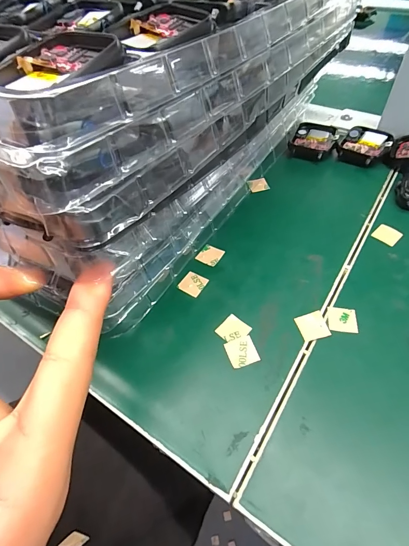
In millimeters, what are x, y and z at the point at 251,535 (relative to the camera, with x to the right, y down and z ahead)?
(101, 563, 676)

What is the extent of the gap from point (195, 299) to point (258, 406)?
0.233 ft

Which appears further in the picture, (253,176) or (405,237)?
(253,176)

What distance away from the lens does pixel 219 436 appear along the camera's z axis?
0.483 feet

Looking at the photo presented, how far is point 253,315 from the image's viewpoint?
0.184m

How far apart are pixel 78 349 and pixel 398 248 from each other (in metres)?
0.205

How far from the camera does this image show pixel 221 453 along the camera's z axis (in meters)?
0.142

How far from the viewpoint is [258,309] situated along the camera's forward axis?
7.35 inches

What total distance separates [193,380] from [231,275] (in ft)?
0.231

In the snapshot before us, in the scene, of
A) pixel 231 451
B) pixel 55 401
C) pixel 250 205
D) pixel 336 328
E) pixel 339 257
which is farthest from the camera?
pixel 250 205

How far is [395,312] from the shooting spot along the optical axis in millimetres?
181

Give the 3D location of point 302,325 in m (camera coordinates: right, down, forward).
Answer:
(0.056, 0.030, 0.178)

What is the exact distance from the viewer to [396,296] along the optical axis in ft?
0.616

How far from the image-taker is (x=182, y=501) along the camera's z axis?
0.263 meters

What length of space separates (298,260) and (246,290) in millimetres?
42

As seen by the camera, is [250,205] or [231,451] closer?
[231,451]

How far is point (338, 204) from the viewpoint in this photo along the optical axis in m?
0.245

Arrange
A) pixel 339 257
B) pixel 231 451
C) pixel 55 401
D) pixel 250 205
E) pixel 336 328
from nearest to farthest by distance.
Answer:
pixel 55 401
pixel 231 451
pixel 336 328
pixel 339 257
pixel 250 205

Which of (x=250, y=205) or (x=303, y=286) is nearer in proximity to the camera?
(x=303, y=286)

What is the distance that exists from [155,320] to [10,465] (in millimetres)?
102

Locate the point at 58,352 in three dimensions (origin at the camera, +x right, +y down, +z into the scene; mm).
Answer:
(-52, 28, 112)

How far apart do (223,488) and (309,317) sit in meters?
0.096

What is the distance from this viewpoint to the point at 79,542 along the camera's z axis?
22.6 centimetres
